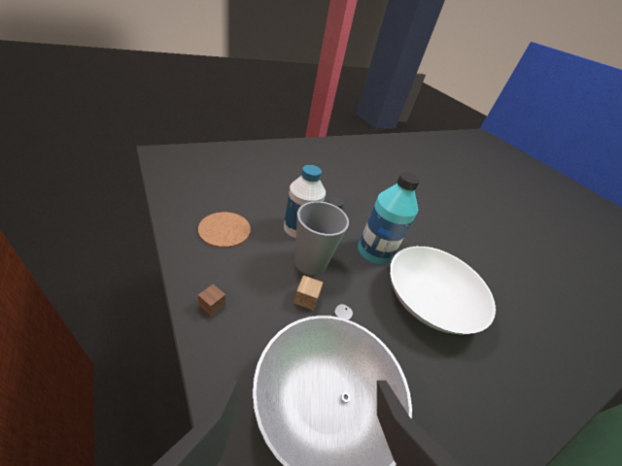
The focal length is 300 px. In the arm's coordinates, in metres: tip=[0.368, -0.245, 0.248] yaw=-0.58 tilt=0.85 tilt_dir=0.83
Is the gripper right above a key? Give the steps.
Key: pixel (343, 312)
Spot straight below the gripper: below the picture
Error right in the picture ~ 0.089 m
Error up in the picture ~ 0.186 m
Picture right, in the arm's axes = (cos(yaw), sin(yaw)) = (cos(-0.58), sin(-0.58)) = (0.836, -0.548)
Picture up, in the arm's axes = (-sin(yaw), cos(yaw)) = (0.548, 0.836)
Move = error right * picture right + error up * picture up = 0.089 * (0.836, -0.548) + 0.186 * (0.548, 0.836) = (0.176, 0.107) m
Target = tip + move = (0.368, -0.245) + (0.176, 0.107) = (0.544, -0.138) m
Length of the move = sqrt(0.176**2 + 0.107**2) = 0.206 m
Lined up (within 0.02 m)? 0.206 >= 0.02, so no
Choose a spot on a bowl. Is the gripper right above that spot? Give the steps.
Bowl: pixel (315, 389)
Spot straight below the gripper: below the picture
Error right in the picture ~ 0.045 m
Error up in the picture ~ 0.077 m
Picture right, in the arm's axes = (cos(yaw), sin(yaw)) = (cos(-0.58), sin(-0.58)) = (0.836, -0.548)
Picture up, in the arm's axes = (-sin(yaw), cos(yaw)) = (0.548, 0.836)
Move = error right * picture right + error up * picture up = 0.045 * (0.836, -0.548) + 0.077 * (0.548, 0.836) = (0.080, 0.040) m
Target = tip + move = (0.368, -0.245) + (0.080, 0.040) = (0.448, -0.205) m
Length of the move = sqrt(0.080**2 + 0.040**2) = 0.089 m
Lined up (within 0.02 m)? 0.089 >= 0.02, so no
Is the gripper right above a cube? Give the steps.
Cube: pixel (308, 292)
Spot straight below the gripper: below the picture
Error right in the picture ~ 0.032 m
Error up in the picture ~ 0.193 m
Picture right, in the arm's axes = (cos(yaw), sin(yaw)) = (cos(-0.58), sin(-0.58)) = (0.836, -0.548)
Picture up, in the arm's axes = (-sin(yaw), cos(yaw)) = (0.548, 0.836)
Move = error right * picture right + error up * picture up = 0.032 * (0.836, -0.548) + 0.193 * (0.548, 0.836) = (0.133, 0.144) m
Target = tip + move = (0.368, -0.245) + (0.133, 0.144) = (0.501, -0.101) m
Length of the move = sqrt(0.133**2 + 0.144**2) = 0.196 m
Lined up (within 0.02 m)? 0.196 >= 0.02, so no
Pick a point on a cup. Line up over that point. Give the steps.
Cup: pixel (314, 243)
Spot straight below the gripper: below the picture
Error right in the picture ~ 0.032 m
Error up in the picture ~ 0.242 m
Picture right, in the arm's axes = (cos(yaw), sin(yaw)) = (cos(-0.58), sin(-0.58)) = (0.836, -0.548)
Picture up, in the arm's axes = (-sin(yaw), cos(yaw)) = (0.548, 0.836)
Move = error right * picture right + error up * picture up = 0.032 * (0.836, -0.548) + 0.242 * (0.548, 0.836) = (0.159, 0.185) m
Target = tip + move = (0.368, -0.245) + (0.159, 0.185) = (0.527, -0.060) m
Length of the move = sqrt(0.159**2 + 0.185**2) = 0.244 m
Lined up before moving (within 0.02 m)? 0.244 >= 0.02, so no
